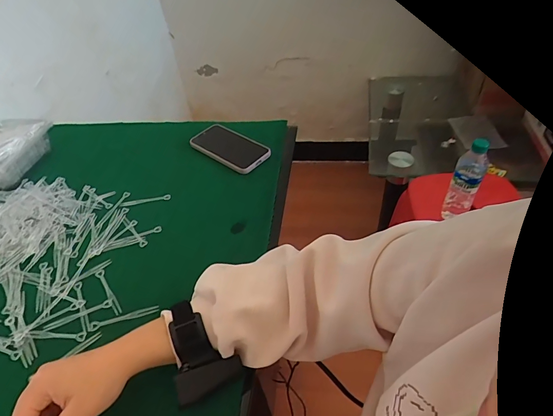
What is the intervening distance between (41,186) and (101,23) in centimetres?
72.0

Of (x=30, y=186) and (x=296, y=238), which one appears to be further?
(x=296, y=238)

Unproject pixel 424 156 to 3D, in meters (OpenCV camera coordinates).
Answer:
(0.446, -0.155, 1.110)

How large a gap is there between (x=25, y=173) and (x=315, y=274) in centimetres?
61.1

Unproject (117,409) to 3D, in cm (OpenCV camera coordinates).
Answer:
(-16.4, 20.8, 38.1)

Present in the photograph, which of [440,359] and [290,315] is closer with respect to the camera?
[440,359]

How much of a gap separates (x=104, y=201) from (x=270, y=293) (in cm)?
38.8

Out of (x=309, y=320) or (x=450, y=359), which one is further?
(x=309, y=320)

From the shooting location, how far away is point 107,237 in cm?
57.0

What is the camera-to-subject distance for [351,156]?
1768 millimetres

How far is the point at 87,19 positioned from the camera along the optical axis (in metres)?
1.057

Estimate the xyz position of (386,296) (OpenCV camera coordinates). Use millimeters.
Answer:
(102, 83, 344)

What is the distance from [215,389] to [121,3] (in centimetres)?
111.9

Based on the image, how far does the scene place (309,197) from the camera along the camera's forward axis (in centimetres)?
156.2

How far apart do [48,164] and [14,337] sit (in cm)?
37.7

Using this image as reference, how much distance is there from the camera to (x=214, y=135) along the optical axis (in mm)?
718

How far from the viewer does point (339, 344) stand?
0.399 metres

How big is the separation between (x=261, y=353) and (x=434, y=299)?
195 mm

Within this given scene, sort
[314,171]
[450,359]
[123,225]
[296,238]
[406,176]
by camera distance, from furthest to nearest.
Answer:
1. [314,171]
2. [296,238]
3. [406,176]
4. [123,225]
5. [450,359]

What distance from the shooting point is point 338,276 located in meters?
0.373

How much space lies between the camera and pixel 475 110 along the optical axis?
115.9cm

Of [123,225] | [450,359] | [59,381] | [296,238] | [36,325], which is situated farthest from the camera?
[296,238]

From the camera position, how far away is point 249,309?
38.3 cm
